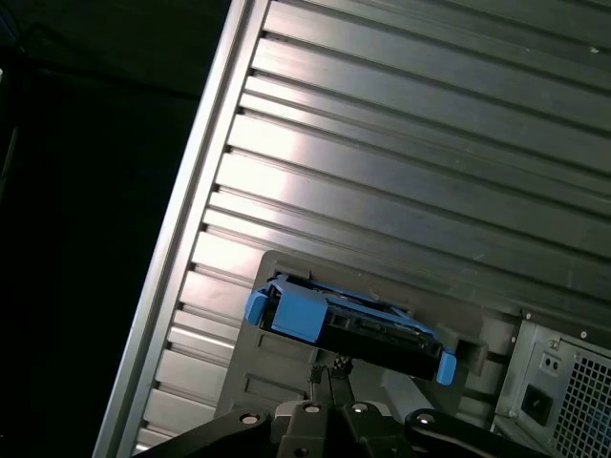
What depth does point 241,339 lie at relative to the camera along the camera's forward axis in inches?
13.89

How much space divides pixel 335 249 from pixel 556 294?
217mm

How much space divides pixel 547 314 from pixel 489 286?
0.061 metres

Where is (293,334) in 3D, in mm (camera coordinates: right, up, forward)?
(-6, -54, 203)

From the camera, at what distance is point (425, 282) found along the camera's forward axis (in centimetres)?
36.1

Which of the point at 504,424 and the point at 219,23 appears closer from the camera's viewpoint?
the point at 504,424

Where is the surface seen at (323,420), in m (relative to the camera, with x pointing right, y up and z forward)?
(0.005, -0.053, 0.106)

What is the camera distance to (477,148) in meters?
0.363

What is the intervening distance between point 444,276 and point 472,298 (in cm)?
3.4

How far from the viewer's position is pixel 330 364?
1.127ft

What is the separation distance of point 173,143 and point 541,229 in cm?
109.1

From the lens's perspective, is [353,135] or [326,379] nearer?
[326,379]

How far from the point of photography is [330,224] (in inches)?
14.32

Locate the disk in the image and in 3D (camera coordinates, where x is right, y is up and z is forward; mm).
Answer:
(348, 327), at (24, -52, 207)

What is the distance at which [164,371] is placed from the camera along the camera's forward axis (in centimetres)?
36.1

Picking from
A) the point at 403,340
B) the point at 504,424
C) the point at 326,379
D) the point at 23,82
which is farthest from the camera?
the point at 23,82

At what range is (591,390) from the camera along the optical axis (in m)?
0.272

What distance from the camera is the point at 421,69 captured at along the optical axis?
1.198ft
